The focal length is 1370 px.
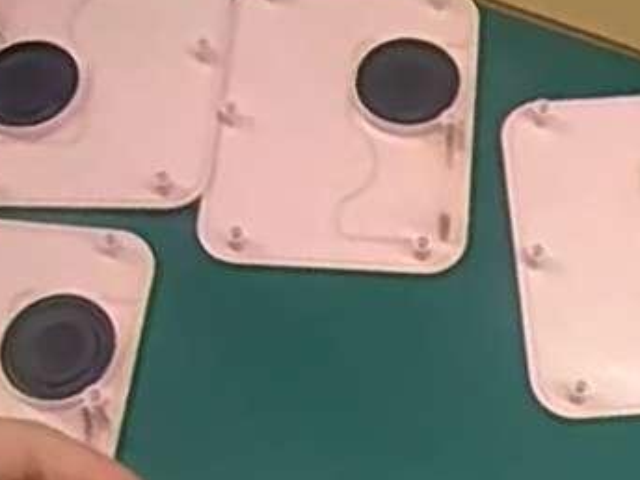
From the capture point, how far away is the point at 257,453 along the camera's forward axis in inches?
18.43

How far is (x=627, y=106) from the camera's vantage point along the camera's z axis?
51.0cm

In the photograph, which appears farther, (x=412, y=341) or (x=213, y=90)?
(x=213, y=90)

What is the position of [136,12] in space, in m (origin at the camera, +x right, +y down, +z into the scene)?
(-0.071, -0.089, 0.542)

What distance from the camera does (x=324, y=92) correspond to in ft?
1.724

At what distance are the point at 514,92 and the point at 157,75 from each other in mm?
135

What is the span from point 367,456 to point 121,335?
0.096m

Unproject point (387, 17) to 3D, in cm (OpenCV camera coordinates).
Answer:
(2.7, -8.7, 53.5)

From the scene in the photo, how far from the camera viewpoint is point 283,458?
1.530ft

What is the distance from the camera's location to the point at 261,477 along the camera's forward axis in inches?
18.30

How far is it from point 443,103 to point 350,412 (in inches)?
4.79

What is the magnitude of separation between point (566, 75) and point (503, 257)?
0.266 feet

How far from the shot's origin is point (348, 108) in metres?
0.522

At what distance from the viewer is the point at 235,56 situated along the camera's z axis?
0.535 metres

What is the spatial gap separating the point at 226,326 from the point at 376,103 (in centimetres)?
10.3

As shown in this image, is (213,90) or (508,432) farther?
(213,90)

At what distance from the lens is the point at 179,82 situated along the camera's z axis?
1.722ft

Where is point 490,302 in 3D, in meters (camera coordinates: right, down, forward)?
(0.060, 0.022, 0.480)

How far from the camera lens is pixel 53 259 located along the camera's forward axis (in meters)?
0.499

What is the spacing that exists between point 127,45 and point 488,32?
0.140 metres
